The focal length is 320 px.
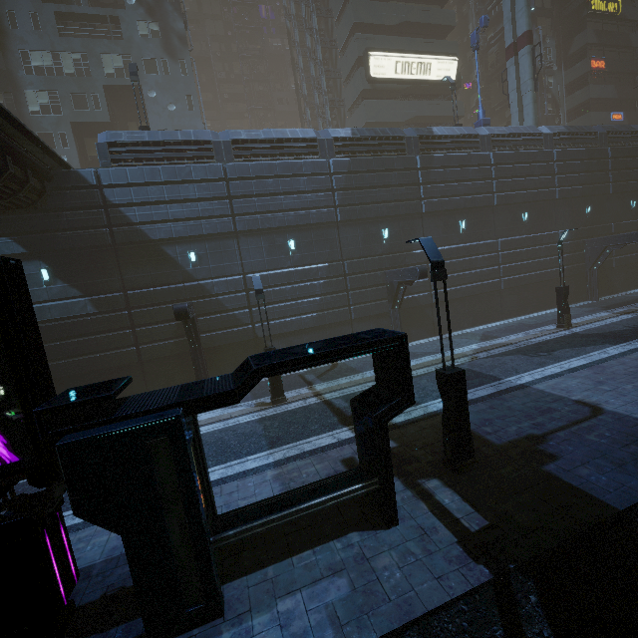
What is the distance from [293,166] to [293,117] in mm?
46883

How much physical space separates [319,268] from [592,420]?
13.9m

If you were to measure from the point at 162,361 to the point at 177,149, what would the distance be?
36.8 ft

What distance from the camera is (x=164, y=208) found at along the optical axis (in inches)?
642

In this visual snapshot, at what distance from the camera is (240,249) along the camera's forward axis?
58.3 feet

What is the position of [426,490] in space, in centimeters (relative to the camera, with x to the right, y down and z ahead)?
(242, 388, 720)

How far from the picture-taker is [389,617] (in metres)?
4.70

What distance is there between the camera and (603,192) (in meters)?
25.7

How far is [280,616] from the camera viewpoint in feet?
16.3

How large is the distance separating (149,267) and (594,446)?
736 inches

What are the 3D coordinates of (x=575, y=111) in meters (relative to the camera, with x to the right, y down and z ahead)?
(31.79, -25.74, 39.50)

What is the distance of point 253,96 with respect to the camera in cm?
5406

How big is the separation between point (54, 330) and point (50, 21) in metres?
28.0

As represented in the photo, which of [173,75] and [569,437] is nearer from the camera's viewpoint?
[569,437]

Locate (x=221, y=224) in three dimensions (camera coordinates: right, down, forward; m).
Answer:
(-5.23, -5.07, 17.17)

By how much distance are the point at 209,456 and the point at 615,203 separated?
35.4 meters

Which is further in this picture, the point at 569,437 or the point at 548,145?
the point at 548,145

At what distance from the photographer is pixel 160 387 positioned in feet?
55.9

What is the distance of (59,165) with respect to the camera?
48.7ft

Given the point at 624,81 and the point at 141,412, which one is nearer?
the point at 141,412

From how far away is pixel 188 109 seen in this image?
29188mm

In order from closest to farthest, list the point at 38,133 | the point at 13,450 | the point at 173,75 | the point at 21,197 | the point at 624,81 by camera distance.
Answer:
the point at 13,450 < the point at 21,197 < the point at 38,133 < the point at 173,75 < the point at 624,81

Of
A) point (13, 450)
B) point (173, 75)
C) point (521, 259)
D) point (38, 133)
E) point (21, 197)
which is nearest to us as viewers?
point (13, 450)
